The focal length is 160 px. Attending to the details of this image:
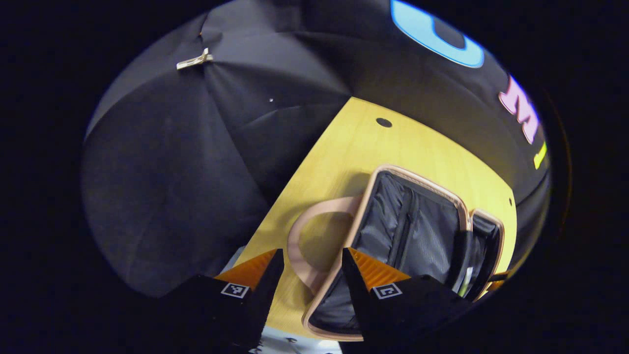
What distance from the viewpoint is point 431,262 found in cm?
17.3

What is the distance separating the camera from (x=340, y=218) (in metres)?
0.260

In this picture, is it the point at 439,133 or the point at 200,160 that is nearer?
the point at 200,160

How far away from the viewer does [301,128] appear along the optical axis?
1.631ft

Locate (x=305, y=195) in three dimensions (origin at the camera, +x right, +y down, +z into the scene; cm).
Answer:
(-1.6, 3.3, 29.0)

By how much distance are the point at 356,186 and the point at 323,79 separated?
0.399 meters

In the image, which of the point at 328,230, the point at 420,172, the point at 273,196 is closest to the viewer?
the point at 328,230

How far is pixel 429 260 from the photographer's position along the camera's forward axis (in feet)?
0.577

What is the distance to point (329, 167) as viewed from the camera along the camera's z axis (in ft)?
1.096

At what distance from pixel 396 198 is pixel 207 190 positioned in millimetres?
388

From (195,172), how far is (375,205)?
0.352 metres

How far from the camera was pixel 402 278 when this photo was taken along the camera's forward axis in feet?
0.235

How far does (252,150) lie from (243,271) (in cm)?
37.8

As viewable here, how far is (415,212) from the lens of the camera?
22.0cm

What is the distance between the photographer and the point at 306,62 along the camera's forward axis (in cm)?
34.2

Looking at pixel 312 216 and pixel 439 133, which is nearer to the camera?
pixel 312 216

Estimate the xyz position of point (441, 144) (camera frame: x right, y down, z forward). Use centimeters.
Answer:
(47.3, -14.9, 43.1)
